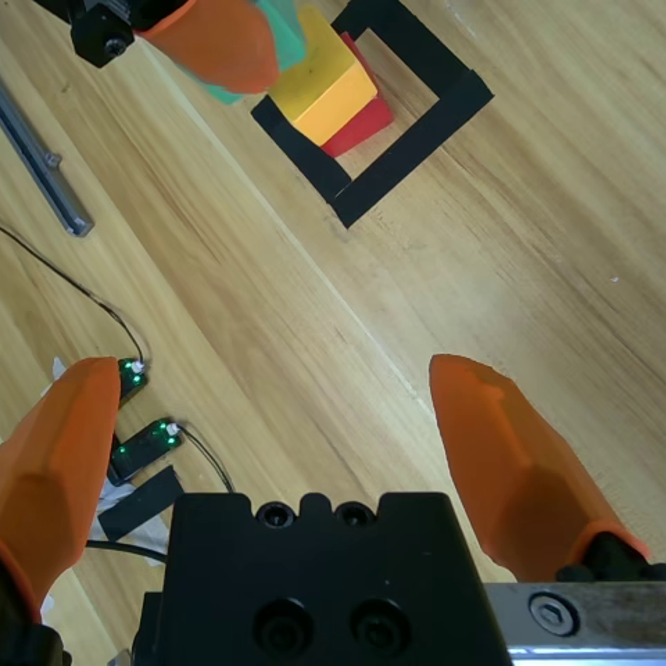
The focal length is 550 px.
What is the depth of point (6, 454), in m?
0.103
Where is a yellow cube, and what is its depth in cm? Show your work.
Position in the image: (323, 90)
Opposite edges: (276, 105), (347, 47)
Size in the image = sqrt((347 - 276)^2 + (105 - 47)^2) = 92 px
Physical size: about 3.9 cm
Depth = focal length * physical size / size in the image = 550 * 3.9 / 92 = 23.3 cm
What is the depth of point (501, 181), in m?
0.283
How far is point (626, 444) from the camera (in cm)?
26.4
